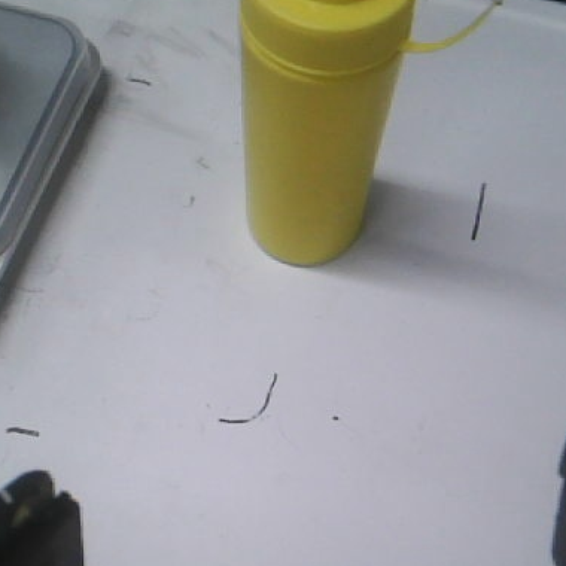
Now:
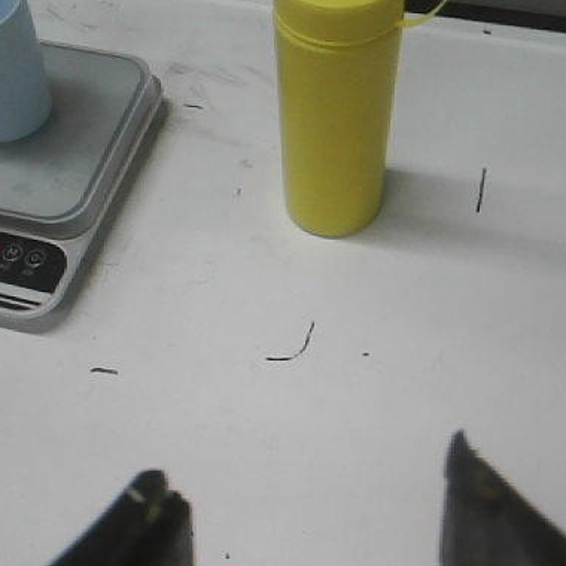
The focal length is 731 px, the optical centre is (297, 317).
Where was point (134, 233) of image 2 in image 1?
[64, 249]
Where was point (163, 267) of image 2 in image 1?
[97, 296]
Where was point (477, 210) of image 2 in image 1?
[473, 237]
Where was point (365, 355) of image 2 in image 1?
[335, 419]
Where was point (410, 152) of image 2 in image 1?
[397, 159]
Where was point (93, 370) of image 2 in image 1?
[9, 429]
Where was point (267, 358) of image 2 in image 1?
[219, 419]
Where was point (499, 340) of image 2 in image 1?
[491, 405]
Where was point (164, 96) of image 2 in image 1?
[104, 66]
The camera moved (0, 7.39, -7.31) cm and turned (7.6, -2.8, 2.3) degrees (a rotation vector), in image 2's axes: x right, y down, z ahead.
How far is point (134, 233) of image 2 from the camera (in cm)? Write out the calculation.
In image 1: (64, 249)
Lens distortion: small
With the camera's turn undone = (64, 249) rotated by (-7.6, 2.8, -2.3) degrees = (103, 355)
Shift in y = 355 − 233 = 122 px
Pixels from centre = 355 − 317 = 38 px
Depth = (focal length × move down − pixels from centre × move ahead) ÷ shift = (731 × 7.39 − 38 × (-7.31)) ÷ 122 = (5402.09 − (-277.78)) ÷ 122 = 5679.87 ÷ 122 = 46.6 cm
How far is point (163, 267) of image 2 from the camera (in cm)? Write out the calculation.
In image 1: (97, 296)
Lens distortion: small
With the camera's turn undone = (97, 296) rotated by (-7.6, 2.8, -2.3) degrees = (135, 400)
Shift in y = 400 − 267 = 133 px
Pixels from centre = 400 − 317 = 83 px
Depth = (focal length × move down − pixels from centre × move ahead) ÷ shift = (731 × 7.39 − 83 × (-7.31)) ÷ 133 = (5402.09 − (-606.73)) ÷ 133 = 6008.82 ÷ 133 = 45.2 cm
